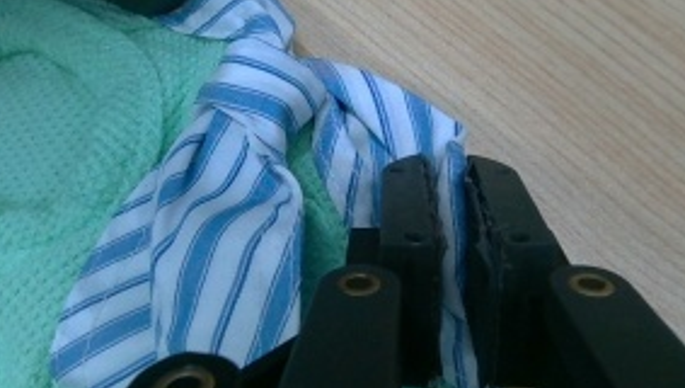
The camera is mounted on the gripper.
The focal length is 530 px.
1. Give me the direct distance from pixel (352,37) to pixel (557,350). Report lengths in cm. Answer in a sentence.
They're about 9.1 cm apart.
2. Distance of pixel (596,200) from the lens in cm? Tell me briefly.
Around 10.7 cm.
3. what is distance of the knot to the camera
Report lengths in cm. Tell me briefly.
Approximately 9.5 cm.
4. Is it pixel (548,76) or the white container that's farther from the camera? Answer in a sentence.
I can't answer that: there isn't a white container in the photo.
